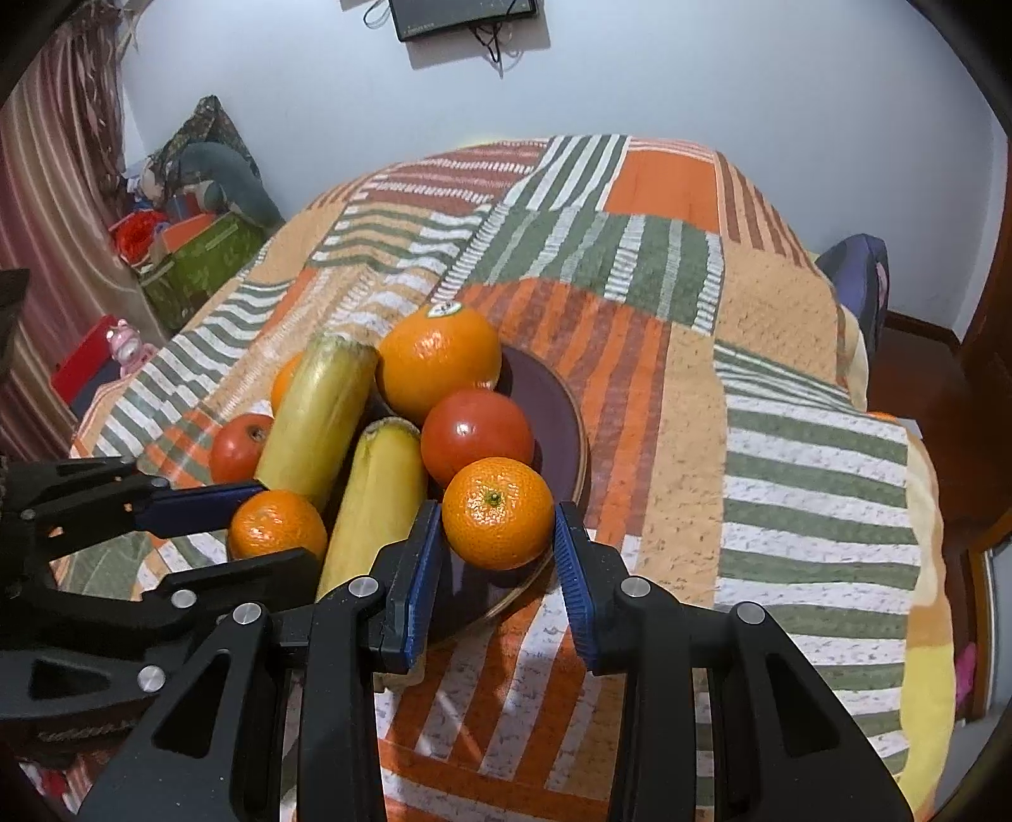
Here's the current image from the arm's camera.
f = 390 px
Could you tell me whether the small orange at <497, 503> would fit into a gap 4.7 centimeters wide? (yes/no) yes
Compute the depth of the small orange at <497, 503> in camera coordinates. roughly 10.4 centimeters
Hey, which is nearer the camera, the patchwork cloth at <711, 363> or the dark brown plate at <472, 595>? the dark brown plate
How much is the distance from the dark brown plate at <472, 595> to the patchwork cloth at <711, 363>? roughly 21.2 centimeters
